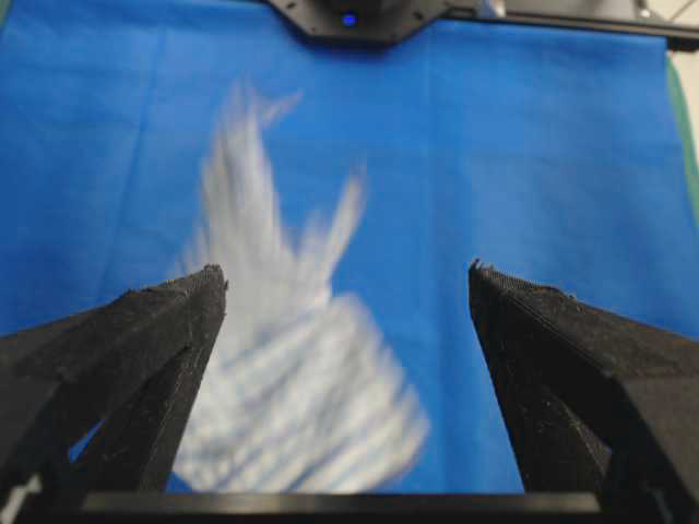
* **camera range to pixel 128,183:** 62.2 centimetres
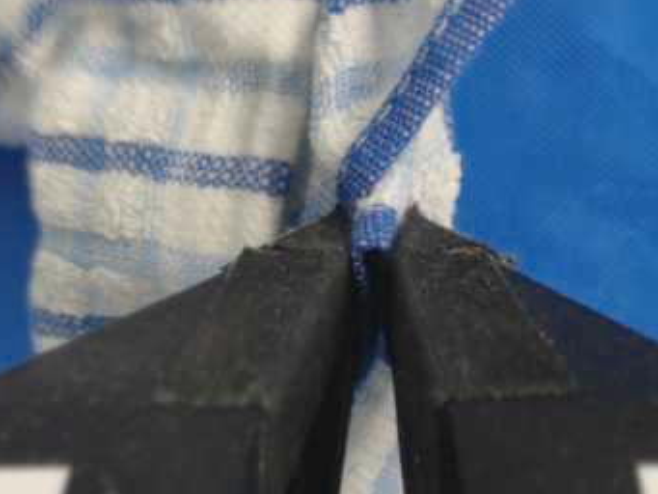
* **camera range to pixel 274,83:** 16.1 centimetres
